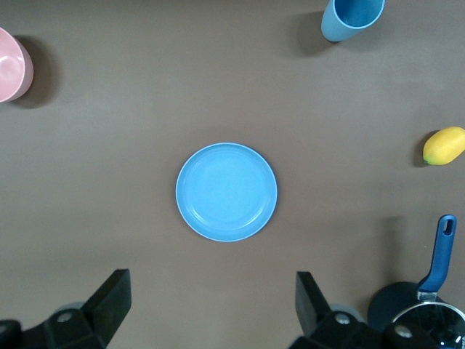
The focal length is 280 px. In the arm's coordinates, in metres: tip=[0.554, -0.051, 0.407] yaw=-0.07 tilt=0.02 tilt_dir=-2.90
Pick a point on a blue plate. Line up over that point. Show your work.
Blue plate: at (226, 192)
Spot straight below the gripper: (230, 181)
Offset right in the image ≈ -0.009 m
Offset up in the image ≈ -0.023 m
Image right, in the arm's axes = (cos(yaw), sin(yaw)) = (cos(-0.07), sin(-0.07)) = (0.998, -0.070)
Image up, in the arm's axes = (-sin(yaw), cos(yaw)) = (0.070, 0.998)
Move = offset right · image right + offset up · image up = -0.009 · (0.998, -0.070) + (-0.023) · (0.070, 0.998) = (-0.011, -0.022) m
Goal = tip + move = (0.554, -0.051) + (-0.011, -0.022) = (0.543, -0.073) m
Distance to move = √((-0.011)² + (-0.022)²) = 0.025 m
Lined up before the move (within 0.02 m)? 0.025 ≥ 0.02, so no
